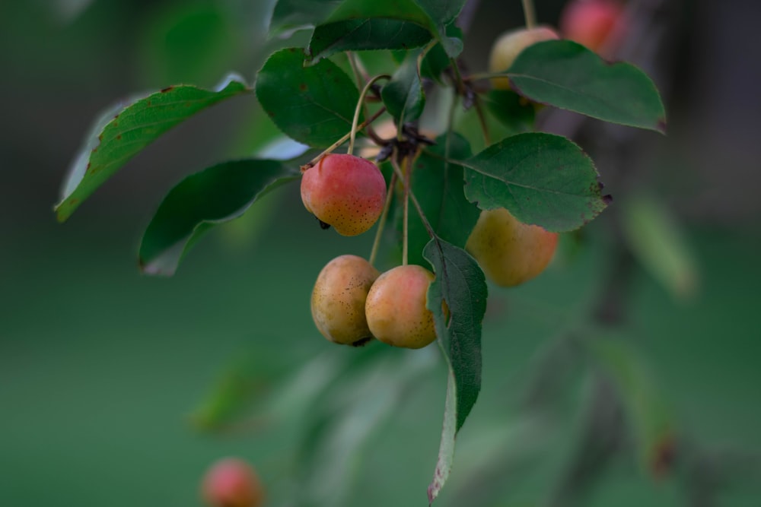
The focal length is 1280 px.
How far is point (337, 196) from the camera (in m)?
0.327
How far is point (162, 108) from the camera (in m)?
0.359
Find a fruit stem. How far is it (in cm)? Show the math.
Location: (405, 212)
Opposite edges: (405, 265), (406, 156)
Size in the image = √((406 − 405)² + (265 − 156)²) = 109 px
Real size ≈ 3.0 cm
Distance = focal length × real size / size in the image = 1280 × 3.0 / 109 = 35.2 cm
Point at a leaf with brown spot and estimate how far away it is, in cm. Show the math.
Location: (134, 134)
Opposite edges: (55, 207), (231, 75)
Size in the image = √((231 − 55)² + (207 − 75)²) = 220 px
Real size ≈ 6.2 cm
Distance = focal length × real size / size in the image = 1280 × 6.2 / 220 = 36.1 cm
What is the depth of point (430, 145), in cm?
36.3
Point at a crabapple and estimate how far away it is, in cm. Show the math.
Location: (510, 248)
Opposite edges: (470, 233), (549, 261)
Size in the image = √((549 − 470)² + (261 − 233)²) = 84 px
Real size ≈ 2.3 cm
Distance = focal length × real size / size in the image = 1280 × 2.3 / 84 = 35.0 cm
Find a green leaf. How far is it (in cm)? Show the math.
Location: (455, 340)
Opposite edges: (430, 502), (457, 248)
Size in the image = √((457 − 430)² + (502 − 248)²) = 255 px
Real size ≈ 6.5 cm
Distance = focal length × real size / size in the image = 1280 × 6.5 / 255 = 32.6 cm
